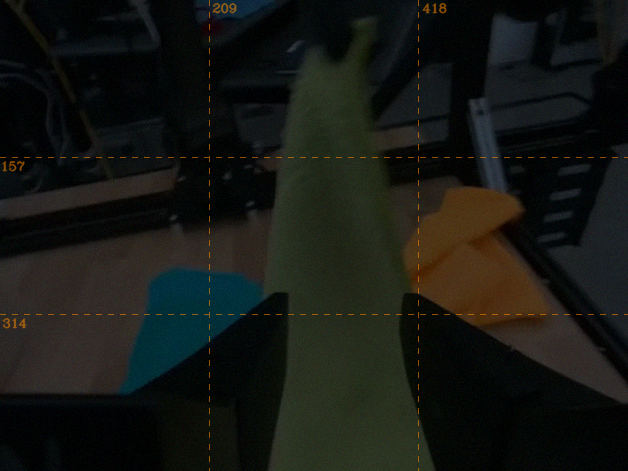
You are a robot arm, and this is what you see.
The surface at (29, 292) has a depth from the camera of 52.2 centimetres.
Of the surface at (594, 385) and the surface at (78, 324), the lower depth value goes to the surface at (594, 385).
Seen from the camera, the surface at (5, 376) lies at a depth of 42.4 centimetres.
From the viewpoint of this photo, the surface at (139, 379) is 38.9 centimetres away.
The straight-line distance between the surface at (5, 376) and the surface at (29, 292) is 12.9 centimetres.
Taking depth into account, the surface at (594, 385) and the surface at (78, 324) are 51.1 centimetres apart.
